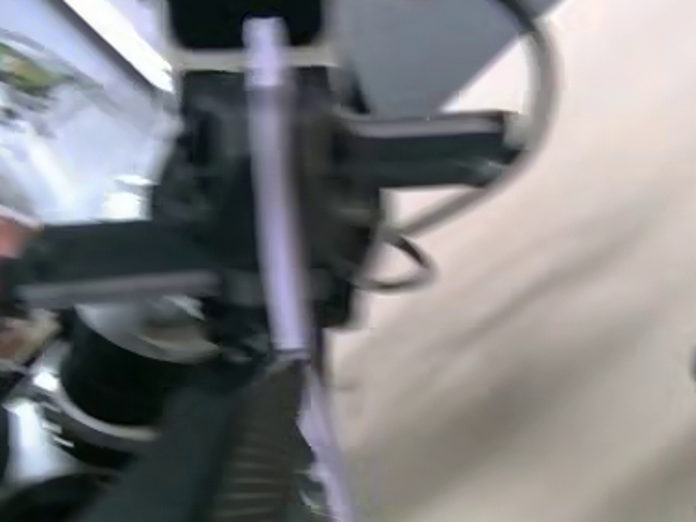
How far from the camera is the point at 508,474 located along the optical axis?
0.250 metres

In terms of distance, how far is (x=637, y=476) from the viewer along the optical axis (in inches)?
8.07

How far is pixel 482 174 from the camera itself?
0.181 meters

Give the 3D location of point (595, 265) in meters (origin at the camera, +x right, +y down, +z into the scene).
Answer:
(0.106, 0.002, 0.305)

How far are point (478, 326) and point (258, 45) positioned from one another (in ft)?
0.677

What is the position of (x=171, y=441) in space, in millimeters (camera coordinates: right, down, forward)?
(-18, 18, 76)

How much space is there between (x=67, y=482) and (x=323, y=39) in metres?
0.250

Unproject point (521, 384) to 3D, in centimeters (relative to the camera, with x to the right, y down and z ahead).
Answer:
(6.9, 4.9, 28.5)

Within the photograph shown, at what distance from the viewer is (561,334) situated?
28.9 centimetres

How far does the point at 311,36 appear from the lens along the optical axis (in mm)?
185

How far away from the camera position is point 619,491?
8.12 inches

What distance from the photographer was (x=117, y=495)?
7.2 centimetres

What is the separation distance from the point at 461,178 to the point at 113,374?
20.8cm

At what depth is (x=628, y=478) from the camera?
0.680 ft

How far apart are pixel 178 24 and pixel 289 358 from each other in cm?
10.5

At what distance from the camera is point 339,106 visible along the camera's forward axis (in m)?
0.173

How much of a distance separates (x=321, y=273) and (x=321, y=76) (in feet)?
0.159

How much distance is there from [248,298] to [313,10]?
0.073m
